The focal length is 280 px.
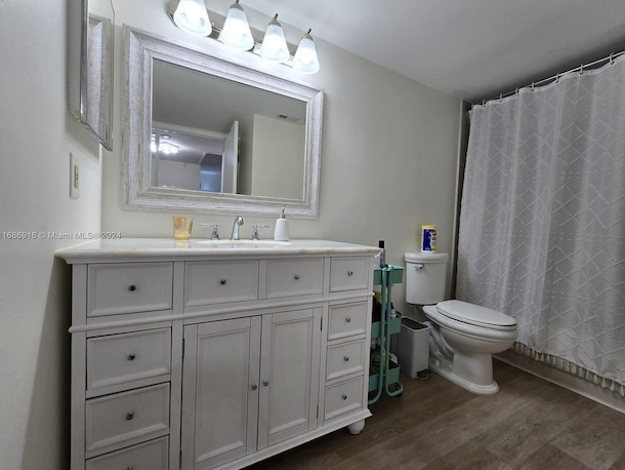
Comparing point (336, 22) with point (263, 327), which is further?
point (336, 22)

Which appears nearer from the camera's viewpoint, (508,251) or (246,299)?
(246,299)

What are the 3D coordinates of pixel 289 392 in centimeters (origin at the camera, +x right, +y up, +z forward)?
(-10, -67, 120)

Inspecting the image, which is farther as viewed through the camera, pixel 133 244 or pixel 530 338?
pixel 530 338

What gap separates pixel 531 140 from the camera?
6.47 ft

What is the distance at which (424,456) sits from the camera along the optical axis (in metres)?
1.28

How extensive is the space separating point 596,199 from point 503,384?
1307 millimetres

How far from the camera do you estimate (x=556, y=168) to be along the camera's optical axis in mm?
1811

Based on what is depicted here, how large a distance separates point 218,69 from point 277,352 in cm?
140

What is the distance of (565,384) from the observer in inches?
73.5

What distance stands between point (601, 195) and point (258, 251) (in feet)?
6.58

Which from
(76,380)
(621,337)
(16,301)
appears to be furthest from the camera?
(621,337)

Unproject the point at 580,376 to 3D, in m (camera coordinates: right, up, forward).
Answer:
(1.71, -0.90, 1.78)

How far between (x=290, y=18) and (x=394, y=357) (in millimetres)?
2215

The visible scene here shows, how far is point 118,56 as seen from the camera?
125cm

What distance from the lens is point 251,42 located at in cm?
145

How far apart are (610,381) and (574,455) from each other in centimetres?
65

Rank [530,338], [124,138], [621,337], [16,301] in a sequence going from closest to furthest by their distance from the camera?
[16,301] → [124,138] → [621,337] → [530,338]

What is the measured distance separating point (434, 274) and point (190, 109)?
1936mm

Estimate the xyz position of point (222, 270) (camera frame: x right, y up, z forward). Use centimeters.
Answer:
(-33, -13, 104)

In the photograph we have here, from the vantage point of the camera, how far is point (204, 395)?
1.03 meters

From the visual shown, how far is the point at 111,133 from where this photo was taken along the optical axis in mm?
1217

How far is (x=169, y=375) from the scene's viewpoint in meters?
0.97
